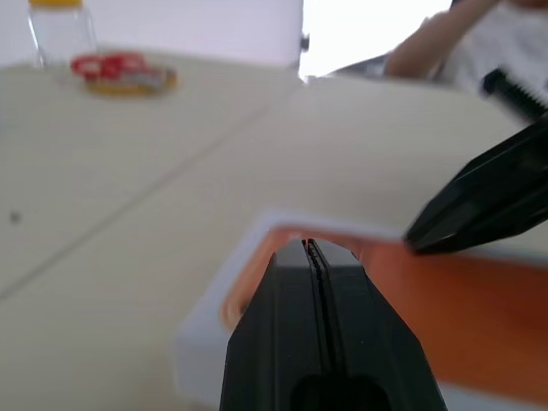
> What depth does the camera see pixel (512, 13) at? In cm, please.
87 cm
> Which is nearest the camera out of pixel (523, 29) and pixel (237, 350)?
pixel (237, 350)
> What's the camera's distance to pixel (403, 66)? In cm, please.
88 cm
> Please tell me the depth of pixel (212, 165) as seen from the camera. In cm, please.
31 cm
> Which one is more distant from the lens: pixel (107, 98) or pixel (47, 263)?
pixel (107, 98)
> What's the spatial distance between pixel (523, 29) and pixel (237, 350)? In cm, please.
103 cm
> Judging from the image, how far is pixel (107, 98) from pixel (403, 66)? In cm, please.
66 cm
